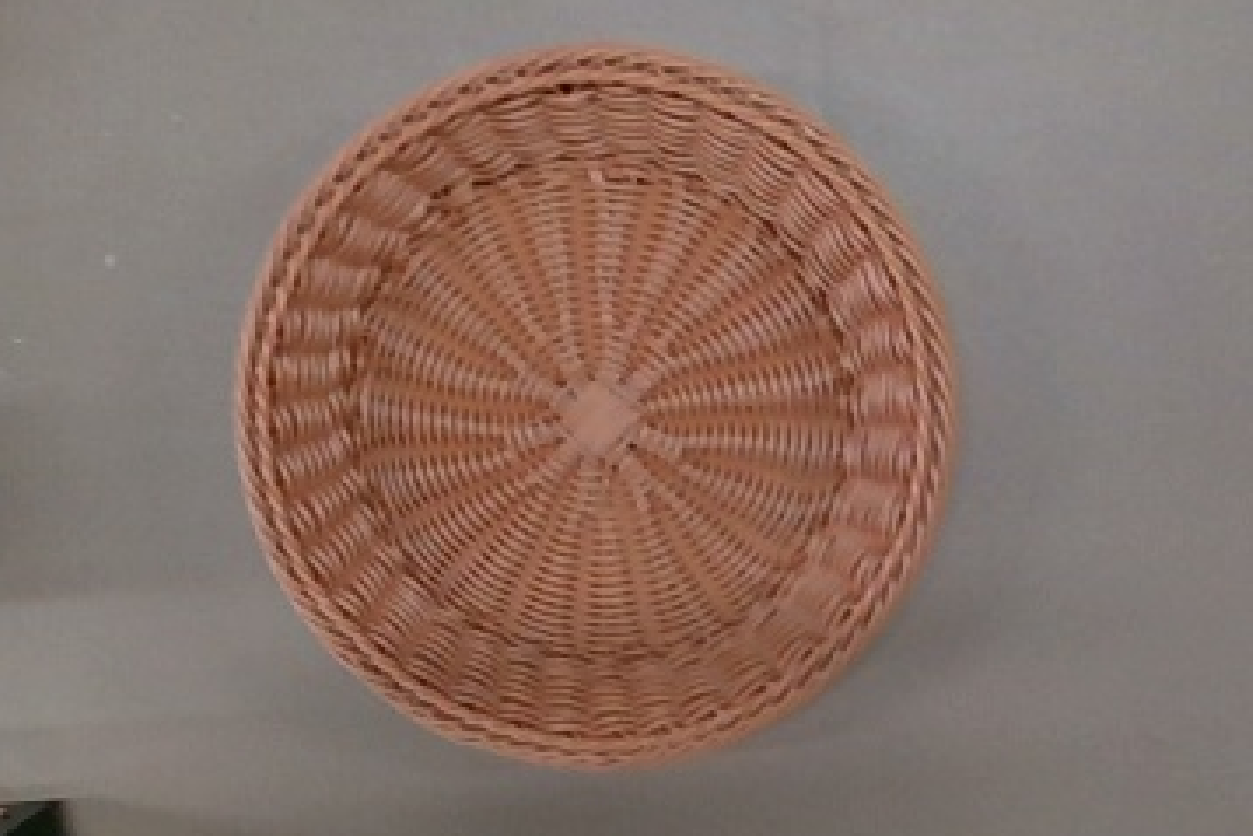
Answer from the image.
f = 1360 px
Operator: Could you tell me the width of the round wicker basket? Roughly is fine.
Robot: Roughly 29 cm
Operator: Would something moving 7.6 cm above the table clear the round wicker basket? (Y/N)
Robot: Y
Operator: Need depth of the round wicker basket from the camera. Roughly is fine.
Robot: Roughly 60 cm
